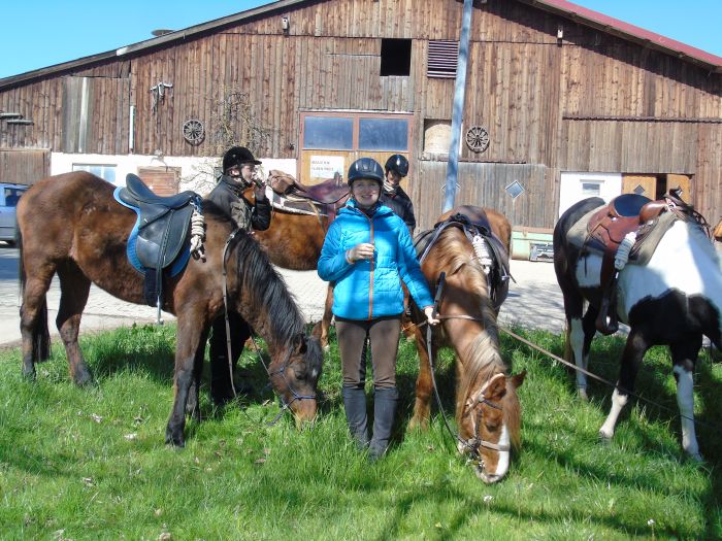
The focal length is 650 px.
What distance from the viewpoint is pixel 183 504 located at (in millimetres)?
3439

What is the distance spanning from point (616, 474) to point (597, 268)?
6.69 feet

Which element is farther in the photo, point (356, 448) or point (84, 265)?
point (84, 265)

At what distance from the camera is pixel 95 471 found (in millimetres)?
3842

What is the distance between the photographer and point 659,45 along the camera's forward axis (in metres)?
19.8

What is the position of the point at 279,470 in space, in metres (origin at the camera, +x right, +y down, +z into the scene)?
(-0.49, 1.20, 3.91)

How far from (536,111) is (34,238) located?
18.0 meters

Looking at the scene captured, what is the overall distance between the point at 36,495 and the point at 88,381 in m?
2.04

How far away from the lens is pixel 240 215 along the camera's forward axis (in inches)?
227

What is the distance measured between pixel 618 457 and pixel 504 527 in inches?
56.7

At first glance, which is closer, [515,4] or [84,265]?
[84,265]

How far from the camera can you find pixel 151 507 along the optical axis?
3379 millimetres

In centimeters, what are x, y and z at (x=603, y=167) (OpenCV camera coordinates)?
(768, -326, 2059)

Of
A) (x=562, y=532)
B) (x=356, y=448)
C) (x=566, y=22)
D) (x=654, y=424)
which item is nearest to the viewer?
(x=562, y=532)

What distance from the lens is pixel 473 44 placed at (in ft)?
67.4

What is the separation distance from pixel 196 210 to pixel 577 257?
3540 millimetres

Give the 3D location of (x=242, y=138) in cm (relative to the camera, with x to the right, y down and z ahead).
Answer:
(-374, -418, 2064)

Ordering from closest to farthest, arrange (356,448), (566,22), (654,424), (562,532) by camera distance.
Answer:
(562,532) < (356,448) < (654,424) < (566,22)

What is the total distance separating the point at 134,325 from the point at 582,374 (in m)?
4.75

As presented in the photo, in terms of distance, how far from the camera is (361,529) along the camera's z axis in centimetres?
326

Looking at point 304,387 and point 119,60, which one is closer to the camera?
point 304,387

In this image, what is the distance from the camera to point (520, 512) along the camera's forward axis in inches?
138

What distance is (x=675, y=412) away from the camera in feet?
17.3
